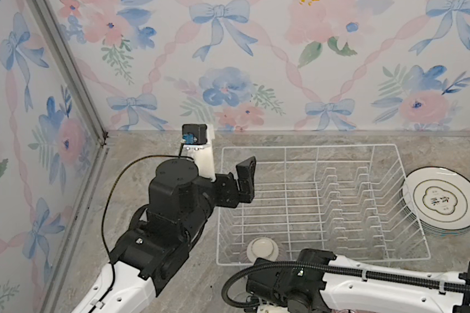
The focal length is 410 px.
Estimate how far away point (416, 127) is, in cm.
126.4
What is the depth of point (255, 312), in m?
0.739
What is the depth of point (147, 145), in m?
1.204
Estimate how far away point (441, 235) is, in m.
1.005
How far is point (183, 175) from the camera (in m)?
0.546
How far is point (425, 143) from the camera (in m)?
1.210
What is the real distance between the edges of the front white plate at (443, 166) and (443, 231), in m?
0.189
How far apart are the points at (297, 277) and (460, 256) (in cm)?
56.7
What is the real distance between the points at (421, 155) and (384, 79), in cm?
24.4
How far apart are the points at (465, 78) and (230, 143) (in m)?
0.676
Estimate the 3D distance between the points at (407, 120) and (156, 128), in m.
0.760
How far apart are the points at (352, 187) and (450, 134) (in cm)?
37.4
